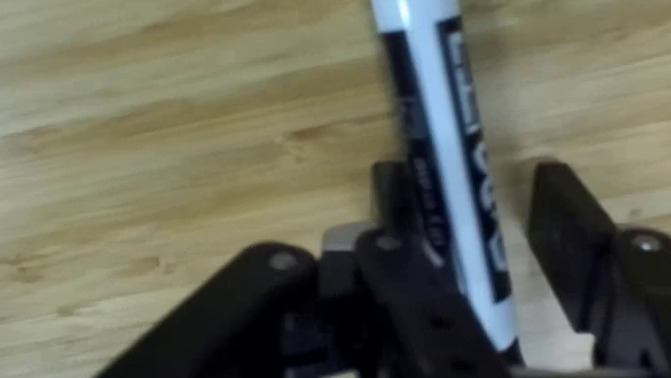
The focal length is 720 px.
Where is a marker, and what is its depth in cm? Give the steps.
Pixel: (426, 50)
Opposite edges: (410, 162), (485, 148)
Apparent size = √((485 − 410)² + (162 − 148)²) = 76 px
Actual size ≈ 1.7 cm
Distance from the camera = focal length × actual size ÷ apparent size = 720 × 1.7 ÷ 76 = 16.1 cm
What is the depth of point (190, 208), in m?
0.18
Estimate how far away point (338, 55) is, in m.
0.17
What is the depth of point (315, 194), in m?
0.18
